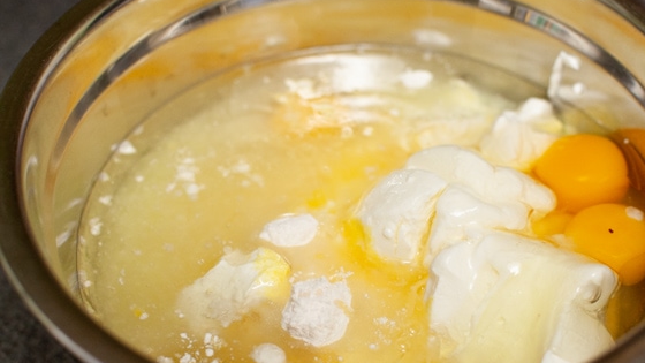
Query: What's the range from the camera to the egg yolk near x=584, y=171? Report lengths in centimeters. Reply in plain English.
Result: About 52.9 centimetres from the camera.
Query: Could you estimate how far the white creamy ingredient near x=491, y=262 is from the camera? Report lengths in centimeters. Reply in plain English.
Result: Roughly 48.2 centimetres.
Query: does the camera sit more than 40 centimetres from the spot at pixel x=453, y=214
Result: Yes.
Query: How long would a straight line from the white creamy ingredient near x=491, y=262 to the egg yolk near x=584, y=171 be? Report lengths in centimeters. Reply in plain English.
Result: Around 7.5 centimetres, point to point.
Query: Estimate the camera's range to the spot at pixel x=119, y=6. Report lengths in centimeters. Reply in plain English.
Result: The depth is 52.0 centimetres.
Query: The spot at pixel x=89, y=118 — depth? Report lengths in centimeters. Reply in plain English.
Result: 53.0 centimetres, roughly.
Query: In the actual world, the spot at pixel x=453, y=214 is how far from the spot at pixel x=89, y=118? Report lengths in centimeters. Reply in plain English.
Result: I get 16.3 centimetres.
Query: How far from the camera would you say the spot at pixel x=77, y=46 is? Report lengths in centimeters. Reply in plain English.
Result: Around 50.1 centimetres.
